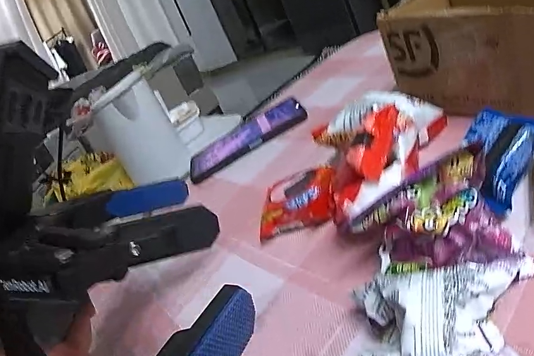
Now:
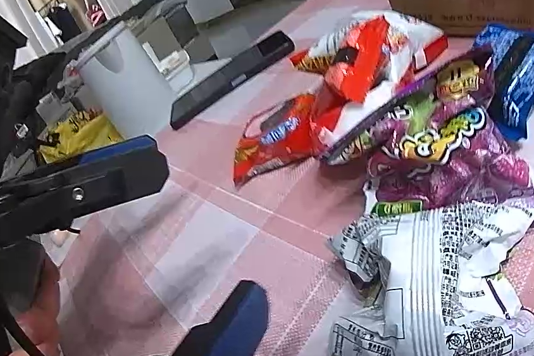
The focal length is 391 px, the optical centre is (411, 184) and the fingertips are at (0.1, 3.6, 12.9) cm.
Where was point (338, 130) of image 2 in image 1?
[358, 203]
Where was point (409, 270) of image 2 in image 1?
[419, 314]
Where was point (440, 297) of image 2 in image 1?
[442, 334]
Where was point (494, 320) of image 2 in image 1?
[482, 353]
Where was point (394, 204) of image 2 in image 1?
[404, 264]
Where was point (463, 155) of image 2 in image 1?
[459, 228]
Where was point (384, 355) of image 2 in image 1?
out of view
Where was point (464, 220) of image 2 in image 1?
[460, 277]
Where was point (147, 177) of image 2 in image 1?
[197, 236]
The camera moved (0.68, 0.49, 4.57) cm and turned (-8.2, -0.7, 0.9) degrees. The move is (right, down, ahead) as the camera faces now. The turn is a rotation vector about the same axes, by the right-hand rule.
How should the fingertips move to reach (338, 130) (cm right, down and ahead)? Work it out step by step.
Match in image 1: (358, 203)
Lens distortion: small
Corrected for the turn = (358, 203) rotated by (8.2, 0.7, -0.9) degrees = (363, 148)
Parallax in x = 363 - 338 = 25 px
Pixels from centre = 363 - 411 = -48 px
Depth = (focal length · move right - pixels from centre · move ahead) / parallax = (391 · 0.68 - (-48) · 4.57) / 25 = (265.88 - (-219.36)) / 25 = 485.24 / 25 = 19.4 cm
Right of the camera = (x - centre x) · depth / focal length = (338 - 411) · 19.4 / 391 = -3.6 cm
Down from the camera = (y - centre y) · depth / focal length = (130 - 184) · 19.4 / 391 = -2.7 cm
From the fingertips = (right, down, depth) - fingertips = (-3.6, -2.7, 19.4) - (0.1, 3.6, 12.9) = (-3.7, -6.3, 6.5) cm
Is that point where the fingertips would close? no
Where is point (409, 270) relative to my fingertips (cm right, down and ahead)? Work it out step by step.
Match in image 1: (419, 314)
Lens distortion: small
Corrected for the turn = (419, 314) rotated by (8.2, 0.7, -0.9) degrees = (425, 254)
Parallax in x = 425 - 409 = 16 px
Pixels from centre = 425 - 411 = 14 px
Depth = (focal length · move right - pixels from centre · move ahead) / parallax = (391 · 0.68 - 14 · 4.57) / 16 = (265.88 - 63.98) / 16 = 201.9 / 16 = 12.6 cm
Right of the camera = (x - centre x) · depth / focal length = (409 - 411) · 12.6 / 391 = -0.1 cm
Down from the camera = (y - centre y) · depth / focal length = (270 - 184) · 12.6 / 391 = 2.8 cm
From the fingertips = (right, down, depth) - fingertips = (-0.1, 2.8, 12.6) - (0.1, 3.6, 12.9) = (-0.2, -0.8, -0.3) cm
Is that point where the fingertips would close? yes
